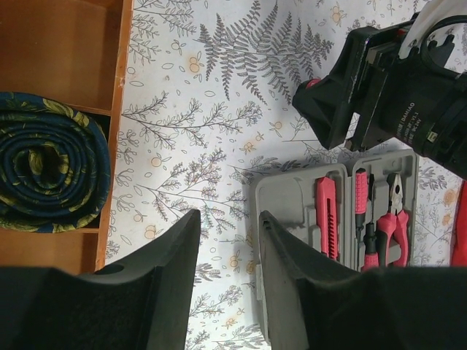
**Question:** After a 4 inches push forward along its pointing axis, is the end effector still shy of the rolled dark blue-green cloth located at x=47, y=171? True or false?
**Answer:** False

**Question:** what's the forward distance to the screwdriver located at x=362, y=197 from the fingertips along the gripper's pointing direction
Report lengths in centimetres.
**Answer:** Roughly 12.0 centimetres

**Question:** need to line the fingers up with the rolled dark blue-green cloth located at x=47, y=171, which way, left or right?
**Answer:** Left

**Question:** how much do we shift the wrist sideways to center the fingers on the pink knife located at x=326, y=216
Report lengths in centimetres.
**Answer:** 11.2 centimetres to the right

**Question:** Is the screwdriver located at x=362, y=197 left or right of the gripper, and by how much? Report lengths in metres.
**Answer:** 0.159 metres to the right

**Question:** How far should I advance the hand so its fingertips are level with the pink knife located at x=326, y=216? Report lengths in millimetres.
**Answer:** Roughly 98 millimetres

